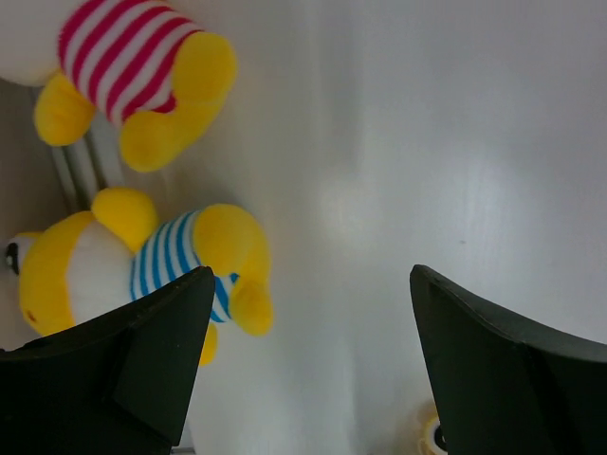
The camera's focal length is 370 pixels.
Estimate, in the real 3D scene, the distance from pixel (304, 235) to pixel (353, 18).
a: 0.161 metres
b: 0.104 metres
a
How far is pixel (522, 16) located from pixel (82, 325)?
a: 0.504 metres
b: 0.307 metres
b
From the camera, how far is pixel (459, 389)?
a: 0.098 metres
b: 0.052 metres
a
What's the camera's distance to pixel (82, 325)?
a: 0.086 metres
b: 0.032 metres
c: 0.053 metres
a
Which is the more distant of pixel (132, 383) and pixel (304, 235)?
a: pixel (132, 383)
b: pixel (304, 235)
b
